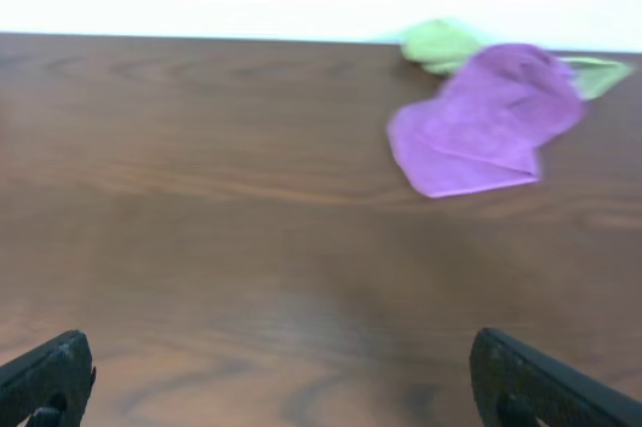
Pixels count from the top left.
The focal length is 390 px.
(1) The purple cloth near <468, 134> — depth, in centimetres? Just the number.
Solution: 47.3
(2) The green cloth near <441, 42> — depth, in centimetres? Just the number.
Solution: 55.6
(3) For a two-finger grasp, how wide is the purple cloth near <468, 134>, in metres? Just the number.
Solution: 0.159
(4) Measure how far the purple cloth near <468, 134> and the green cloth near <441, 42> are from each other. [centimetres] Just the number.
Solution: 17.1
